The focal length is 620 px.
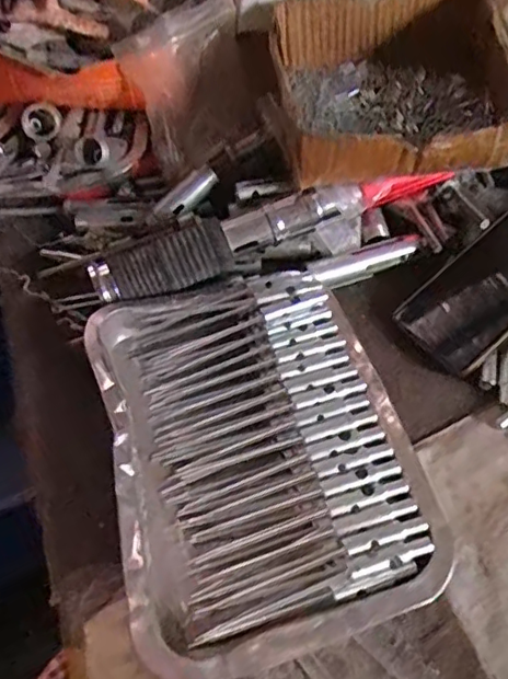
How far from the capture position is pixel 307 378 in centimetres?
42.2

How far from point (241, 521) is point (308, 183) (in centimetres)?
25.7

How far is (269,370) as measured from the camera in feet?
1.411

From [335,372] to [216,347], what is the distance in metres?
0.088

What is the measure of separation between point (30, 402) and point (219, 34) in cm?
33.8

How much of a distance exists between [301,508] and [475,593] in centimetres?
11.2

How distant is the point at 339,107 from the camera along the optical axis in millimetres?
517

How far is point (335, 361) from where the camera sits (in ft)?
1.411

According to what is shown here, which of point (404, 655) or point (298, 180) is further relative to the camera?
point (298, 180)

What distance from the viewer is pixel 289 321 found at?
0.443 m

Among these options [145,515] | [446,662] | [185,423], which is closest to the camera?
[446,662]

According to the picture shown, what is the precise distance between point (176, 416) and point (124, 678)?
0.157 metres

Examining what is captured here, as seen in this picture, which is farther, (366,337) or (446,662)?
(366,337)

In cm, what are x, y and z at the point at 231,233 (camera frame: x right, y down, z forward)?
(-1.7, -8.2, 48.3)

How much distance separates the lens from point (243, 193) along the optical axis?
504 mm

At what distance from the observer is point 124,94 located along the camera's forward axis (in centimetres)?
53.9

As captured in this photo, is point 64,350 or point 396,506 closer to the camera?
point 396,506

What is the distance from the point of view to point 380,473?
378 millimetres

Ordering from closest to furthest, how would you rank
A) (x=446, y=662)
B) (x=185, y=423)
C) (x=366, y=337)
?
(x=446, y=662), (x=185, y=423), (x=366, y=337)

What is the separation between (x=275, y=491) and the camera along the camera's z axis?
1.269 feet

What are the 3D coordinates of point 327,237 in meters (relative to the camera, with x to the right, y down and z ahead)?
(0.060, -0.083, 0.504)

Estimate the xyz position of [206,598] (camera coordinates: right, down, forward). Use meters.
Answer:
(-0.027, 0.147, 0.356)
